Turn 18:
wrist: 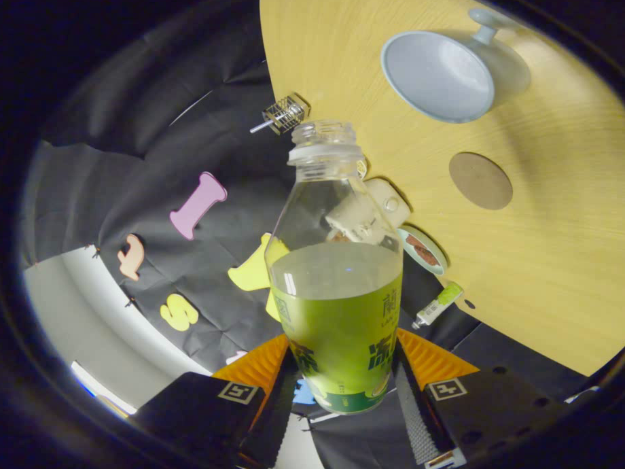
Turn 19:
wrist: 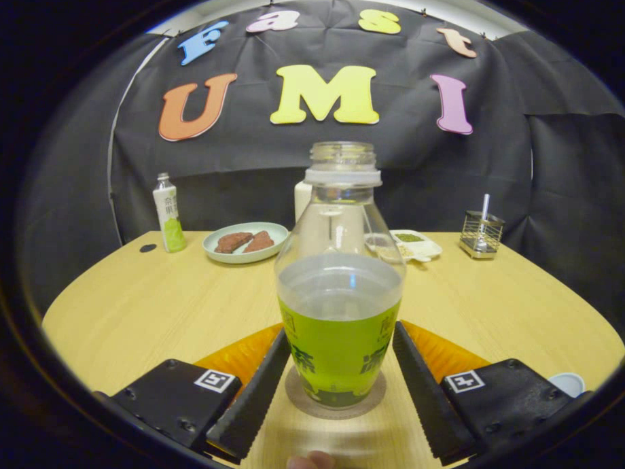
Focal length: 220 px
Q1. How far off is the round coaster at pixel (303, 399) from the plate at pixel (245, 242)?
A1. about 42.3 centimetres

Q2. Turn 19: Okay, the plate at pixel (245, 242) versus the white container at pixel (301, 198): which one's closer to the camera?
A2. the white container

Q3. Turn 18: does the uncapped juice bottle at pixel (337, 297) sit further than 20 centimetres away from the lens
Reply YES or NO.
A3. NO

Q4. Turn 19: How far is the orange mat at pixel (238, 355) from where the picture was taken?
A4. about 9.7 centimetres

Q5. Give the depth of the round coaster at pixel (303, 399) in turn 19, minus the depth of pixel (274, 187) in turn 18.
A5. -60.1 centimetres

